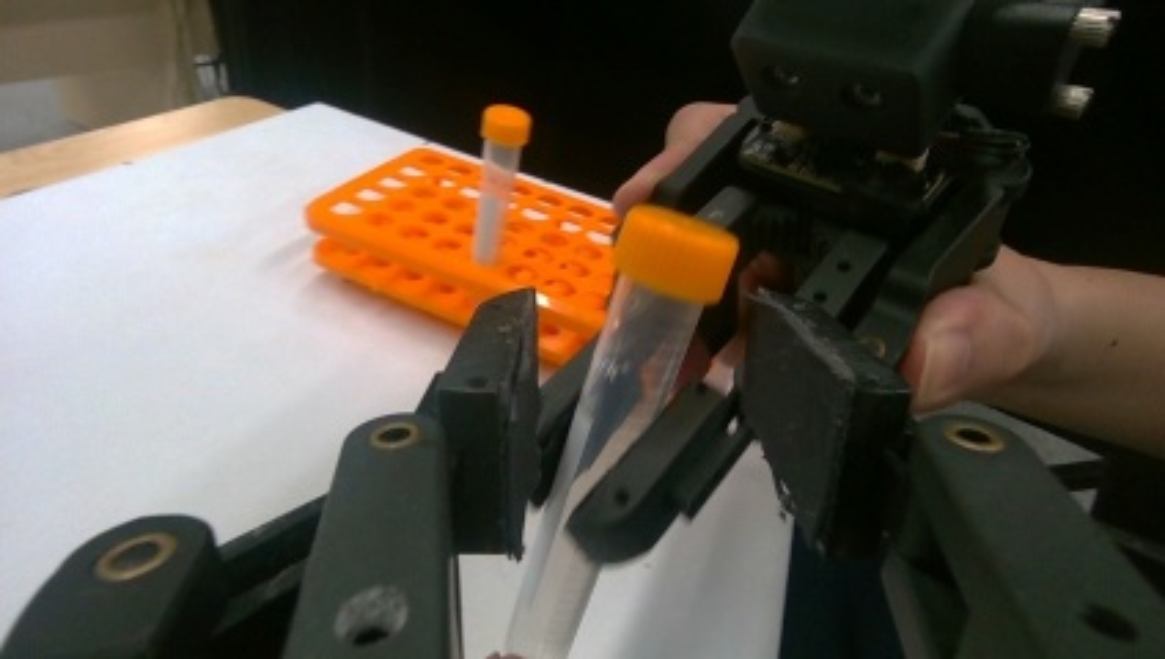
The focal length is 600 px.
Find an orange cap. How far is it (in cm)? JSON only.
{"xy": [674, 251], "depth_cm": 10.2}
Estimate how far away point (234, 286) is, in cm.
34.2
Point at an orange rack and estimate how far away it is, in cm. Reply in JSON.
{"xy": [394, 218], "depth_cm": 34.3}
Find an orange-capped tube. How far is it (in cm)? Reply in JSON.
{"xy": [506, 122], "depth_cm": 27.0}
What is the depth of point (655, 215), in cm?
10.5
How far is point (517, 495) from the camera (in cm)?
8.2
